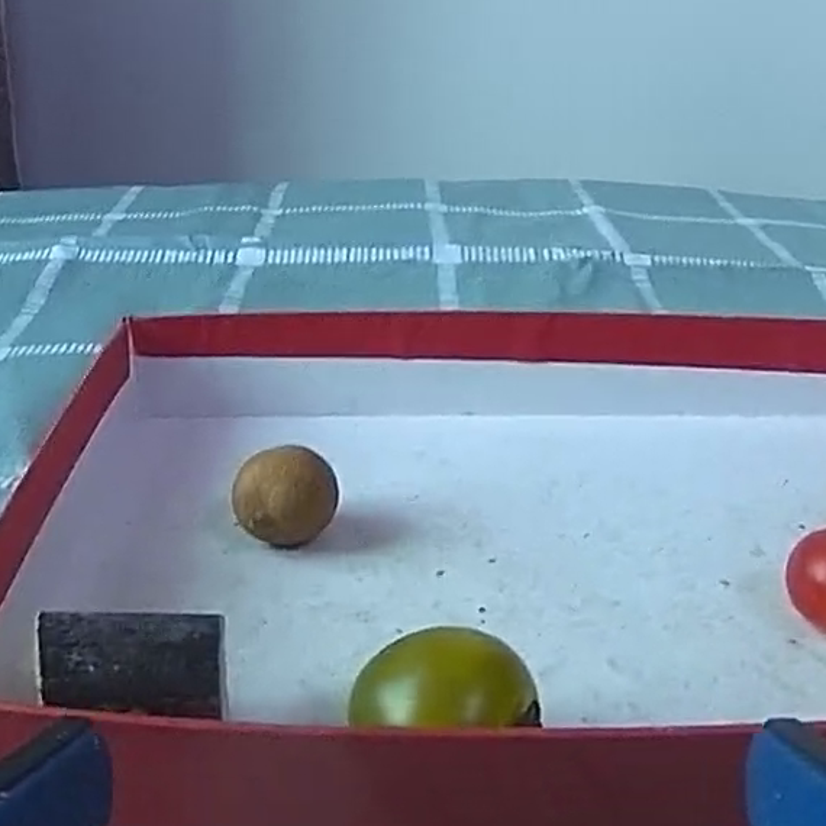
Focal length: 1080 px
Moving the center of a region of interest from the brown longan at (286, 497) over to the green tomato at (441, 678), is the horizontal move to the left or right?
Answer: right
If the camera wanted to lean toward the brown longan at (286, 497), which way would it lean, left or right?
Answer: left
